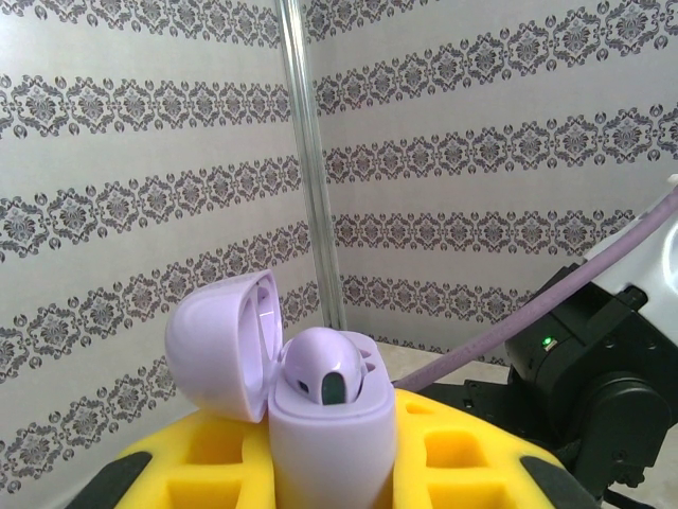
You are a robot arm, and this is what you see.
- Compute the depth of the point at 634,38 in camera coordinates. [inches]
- Close to 20.1 in.
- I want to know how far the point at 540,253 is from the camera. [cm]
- Estimated at 65.1 cm.
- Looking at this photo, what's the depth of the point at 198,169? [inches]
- 26.5 in, roughly.
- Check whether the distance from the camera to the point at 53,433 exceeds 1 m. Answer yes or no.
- no
